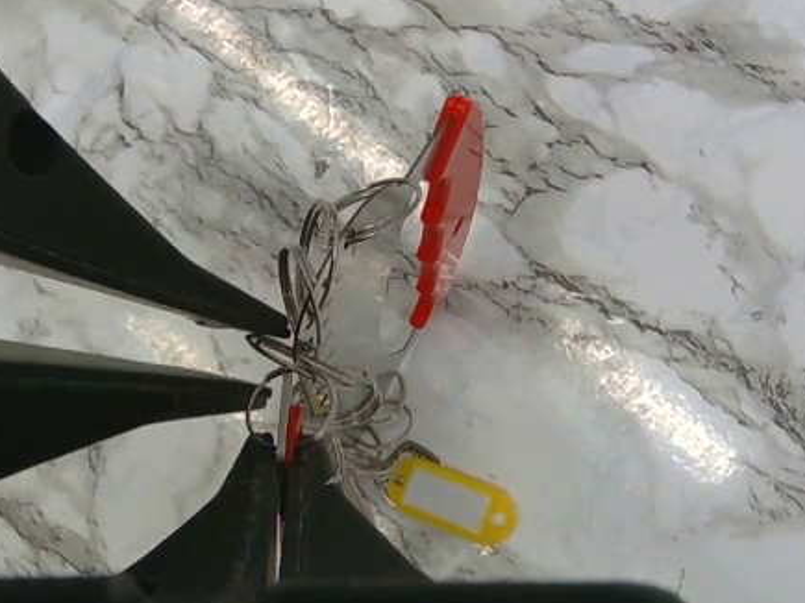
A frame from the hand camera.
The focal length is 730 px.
The longest side of the yellow-tagged key is approximately 2.0 inches.
The breadth of the yellow-tagged key is about 0.9 inches.
The range from the camera to the yellow-tagged key is 10.8 inches.
